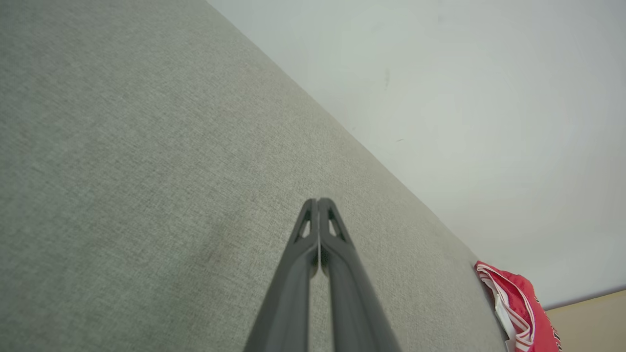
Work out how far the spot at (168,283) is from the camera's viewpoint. 12.0 centimeters
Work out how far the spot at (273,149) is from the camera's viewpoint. 22.2 centimeters
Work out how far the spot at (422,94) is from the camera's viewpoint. 59.9 centimeters
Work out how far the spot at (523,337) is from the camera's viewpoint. 35.4 centimeters
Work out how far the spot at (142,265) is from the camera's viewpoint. 11.7 centimeters
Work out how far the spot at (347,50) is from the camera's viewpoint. 56.9 centimeters
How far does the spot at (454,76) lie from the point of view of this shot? 56.0 centimeters
